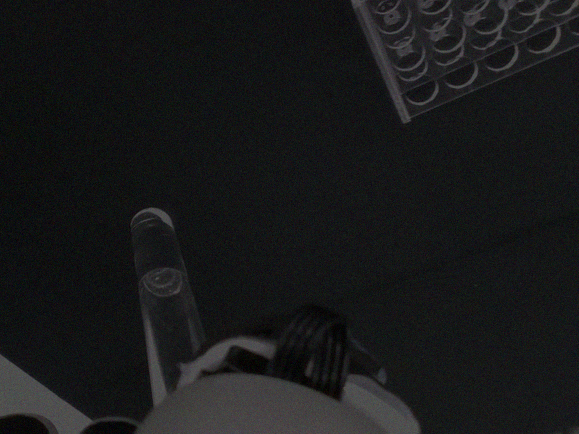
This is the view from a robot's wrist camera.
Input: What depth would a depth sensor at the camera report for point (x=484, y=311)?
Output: 561 millimeters
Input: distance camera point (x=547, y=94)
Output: 416 millimeters
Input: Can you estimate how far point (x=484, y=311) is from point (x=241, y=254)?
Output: 253 millimeters
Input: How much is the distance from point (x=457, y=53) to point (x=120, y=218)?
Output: 311 millimeters
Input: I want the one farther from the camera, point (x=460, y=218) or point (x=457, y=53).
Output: Point (x=460, y=218)
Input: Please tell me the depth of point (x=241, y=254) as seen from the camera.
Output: 521 millimeters
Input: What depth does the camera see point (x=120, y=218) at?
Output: 496 millimeters
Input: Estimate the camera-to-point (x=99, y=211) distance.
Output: 491 millimeters
